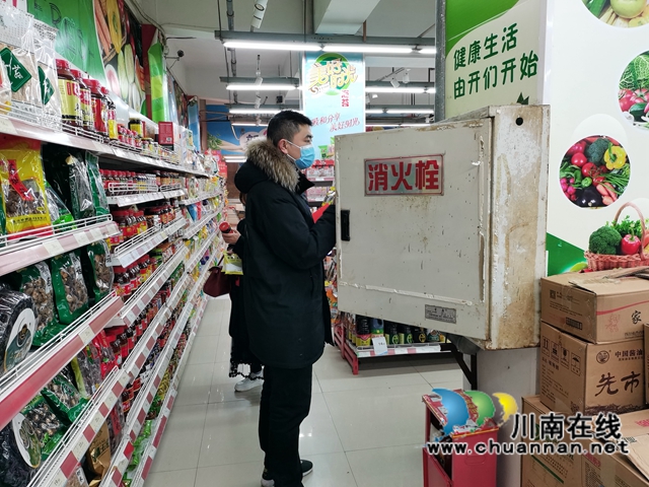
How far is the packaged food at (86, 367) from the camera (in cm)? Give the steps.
Edge pixels: (81, 350), (93, 394)
Physical size ≈ 19.0 cm
Size in the image = √((93 − 81)² + (394 − 350)²) = 46 px
Focal length ≈ 490 px
Distance = focal length × physical size / size in the image = 490 × 19.0 / 46 = 202.4 cm
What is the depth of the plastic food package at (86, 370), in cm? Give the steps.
Edge pixels: (81, 350), (93, 394)
Physical size ≈ 16.0 cm
Size in the image = √((93 − 81)² + (394 − 350)²) = 46 px
Distance = focal length × physical size / size in the image = 490 × 16.0 / 46 = 170.4 cm
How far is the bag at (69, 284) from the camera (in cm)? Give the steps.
Edge pixels: (62, 254), (76, 319)
Physical size ≈ 25.8 cm
Size in the image = √((76 − 62)² + (319 − 254)²) = 66 px
Distance = focal length × physical size / size in the image = 490 × 25.8 / 66 = 191.5 cm
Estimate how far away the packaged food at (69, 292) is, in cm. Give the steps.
Edge pixels: (61, 254), (75, 319)
Physical size ≈ 25.9 cm
Size in the image = √((75 − 61)² + (319 − 254)²) = 66 px
Distance = focal length × physical size / size in the image = 490 × 25.9 / 66 = 192.3 cm
